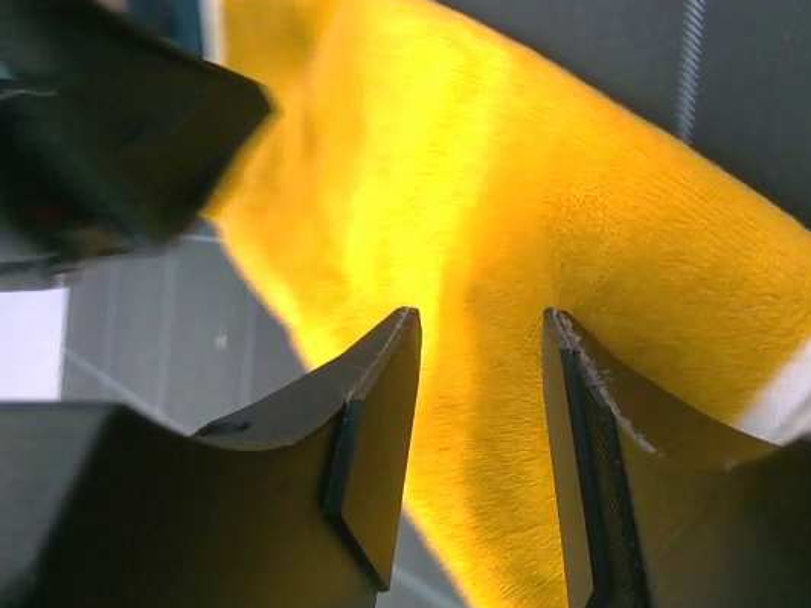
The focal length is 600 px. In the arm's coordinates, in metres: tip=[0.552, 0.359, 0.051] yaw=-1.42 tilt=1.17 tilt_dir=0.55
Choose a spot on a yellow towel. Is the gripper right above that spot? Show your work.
Yellow towel: at (435, 171)
Going straight down, the gripper lands at: (512, 328)
Offset right in the image ~ -0.024 m
Offset up in the image ~ 0.045 m
Image right, in the arm's axes = (cos(yaw), sin(yaw)) = (cos(-1.42), sin(-1.42)) = (0.150, -0.989)
Image up, in the arm's axes = (-sin(yaw), cos(yaw)) = (0.989, 0.150)
Move = offset right * image right + offset up * image up = -0.024 * (0.150, -0.989) + 0.045 * (0.989, 0.150) = (0.041, 0.030) m
Target = tip + move = (0.552, 0.359) + (0.041, 0.030) = (0.593, 0.389) m
Distance to move = sqrt(0.041**2 + 0.030**2) = 0.051 m
Lined up (within 0.02 m)? 0.051 >= 0.02, so no
